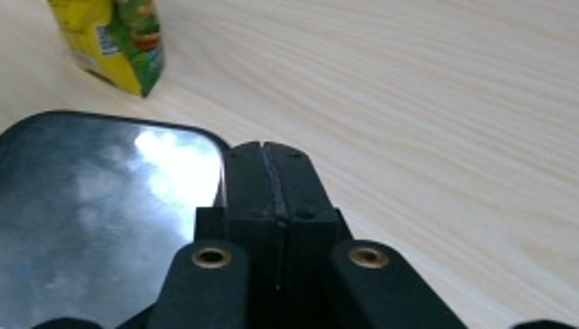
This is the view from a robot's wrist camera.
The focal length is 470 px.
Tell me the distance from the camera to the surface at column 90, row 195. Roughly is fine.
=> about 0.10 metres
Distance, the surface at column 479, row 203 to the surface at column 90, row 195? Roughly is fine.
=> about 0.19 metres
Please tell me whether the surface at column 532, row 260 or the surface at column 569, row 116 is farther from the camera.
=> the surface at column 569, row 116
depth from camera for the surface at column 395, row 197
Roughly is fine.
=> about 0.24 metres
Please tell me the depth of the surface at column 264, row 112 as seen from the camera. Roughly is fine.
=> about 0.28 metres
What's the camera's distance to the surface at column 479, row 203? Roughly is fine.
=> about 0.24 metres
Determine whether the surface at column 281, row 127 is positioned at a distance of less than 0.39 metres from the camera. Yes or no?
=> yes
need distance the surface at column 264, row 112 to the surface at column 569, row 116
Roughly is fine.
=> about 0.17 metres
